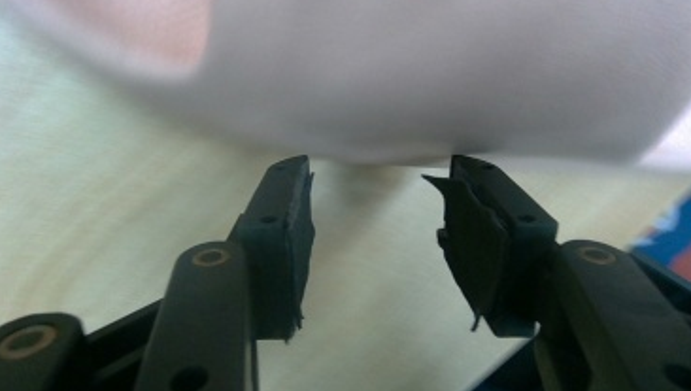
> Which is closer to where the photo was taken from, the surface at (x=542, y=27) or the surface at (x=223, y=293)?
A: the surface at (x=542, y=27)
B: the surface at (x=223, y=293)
B
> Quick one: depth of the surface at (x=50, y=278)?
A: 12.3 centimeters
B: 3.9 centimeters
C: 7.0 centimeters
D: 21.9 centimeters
A
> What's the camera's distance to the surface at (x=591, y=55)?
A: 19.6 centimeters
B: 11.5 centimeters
B
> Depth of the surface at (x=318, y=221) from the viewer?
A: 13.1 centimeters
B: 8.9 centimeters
A
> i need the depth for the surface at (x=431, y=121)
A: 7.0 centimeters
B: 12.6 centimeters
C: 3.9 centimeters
B
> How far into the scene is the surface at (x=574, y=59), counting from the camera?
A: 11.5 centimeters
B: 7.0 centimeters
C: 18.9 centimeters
A
